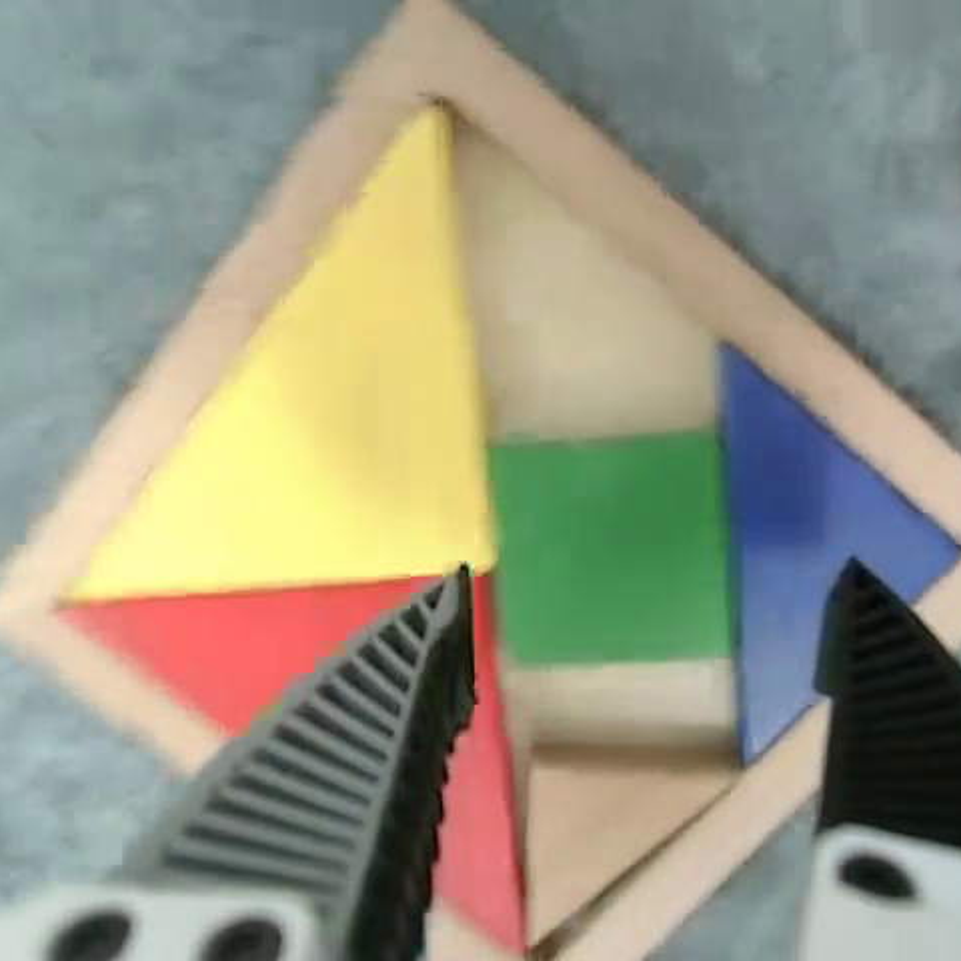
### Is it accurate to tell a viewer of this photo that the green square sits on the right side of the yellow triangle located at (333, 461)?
yes

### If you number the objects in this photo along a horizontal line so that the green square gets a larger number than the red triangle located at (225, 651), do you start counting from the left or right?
left

